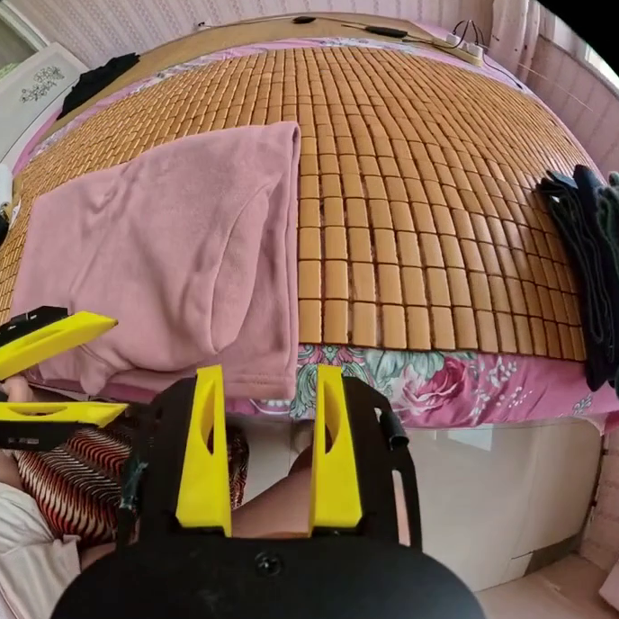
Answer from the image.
How far is pixel column 272, row 168 from me, looking through this camera?

11.0 inches

Is pixel column 465, row 248 or is pixel column 247, row 352 the farther one from the camera?

Pixel column 465, row 248

Depth reading at pixel column 324, row 336?

9.1 inches

